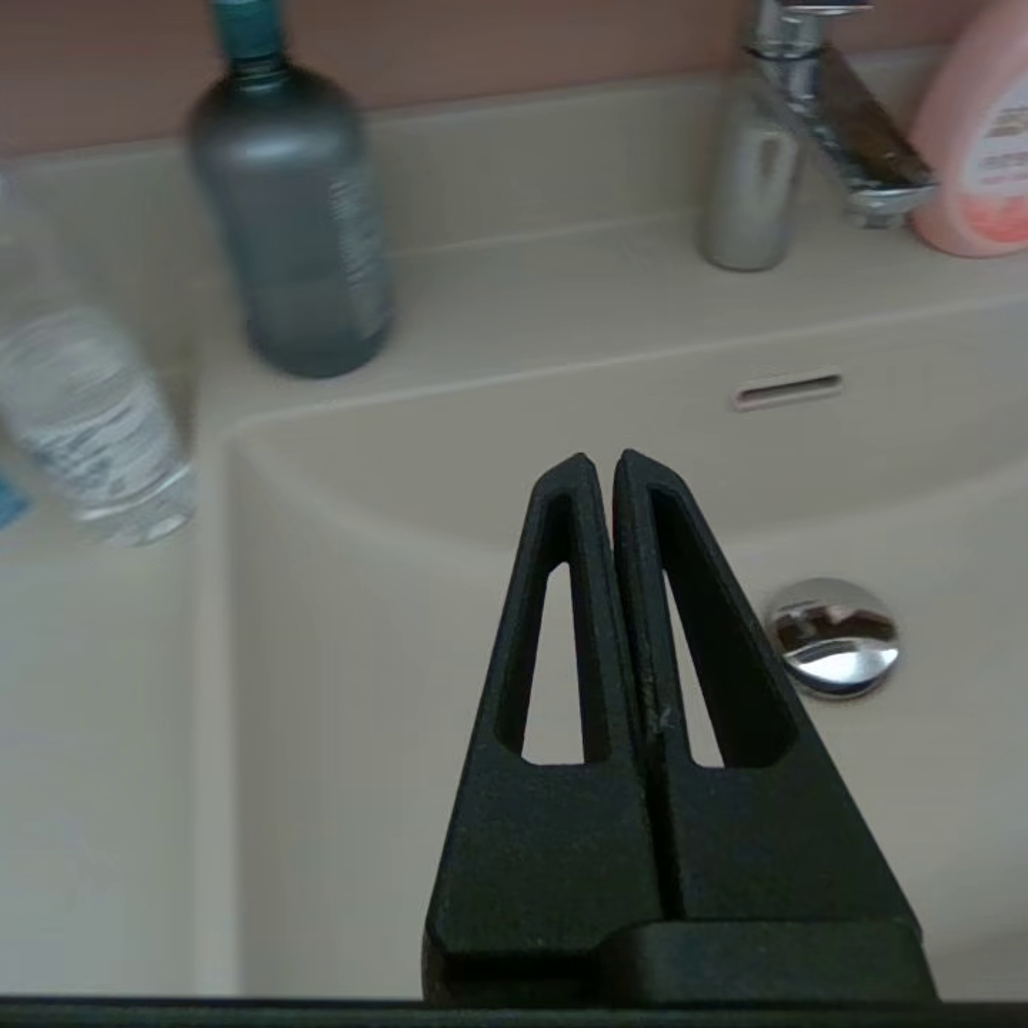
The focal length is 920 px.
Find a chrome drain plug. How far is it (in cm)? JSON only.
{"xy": [828, 616], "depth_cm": 48.7}
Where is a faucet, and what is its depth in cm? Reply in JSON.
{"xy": [797, 94], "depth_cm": 41.7}
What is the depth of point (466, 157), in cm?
48.8
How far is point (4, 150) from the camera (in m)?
0.447
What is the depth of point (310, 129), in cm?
37.2
